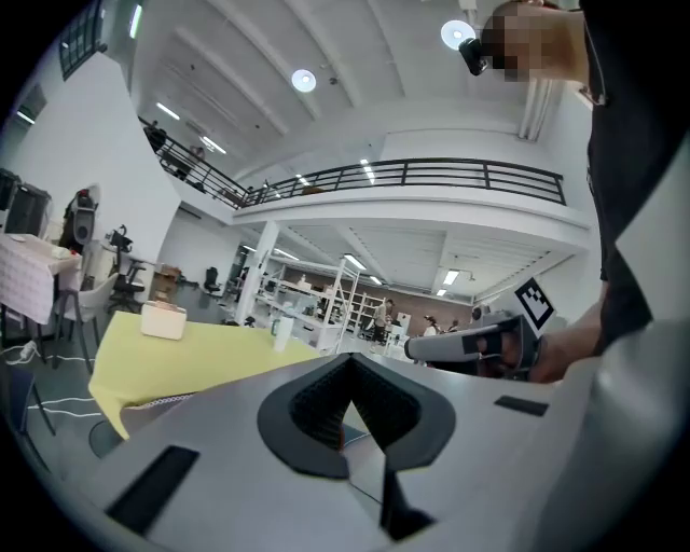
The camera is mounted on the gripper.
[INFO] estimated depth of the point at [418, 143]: 263.1 cm
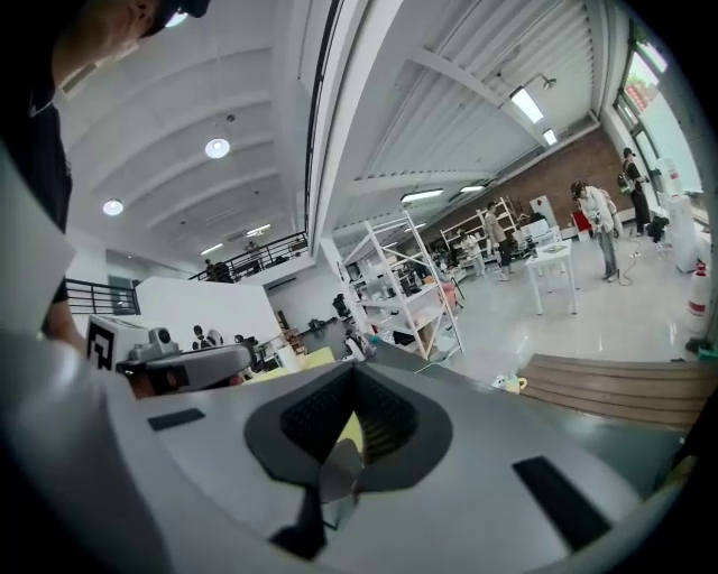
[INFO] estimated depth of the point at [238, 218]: 686.4 cm
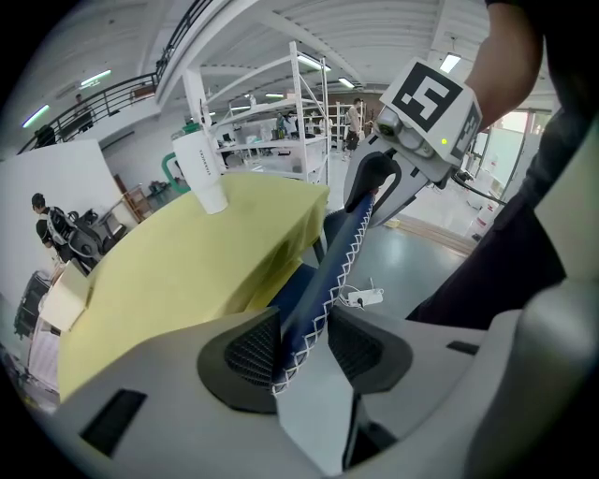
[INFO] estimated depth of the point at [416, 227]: 149.2 cm
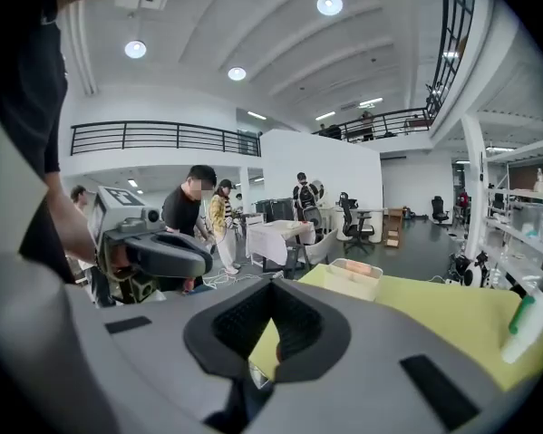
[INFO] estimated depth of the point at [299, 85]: 470.1 cm
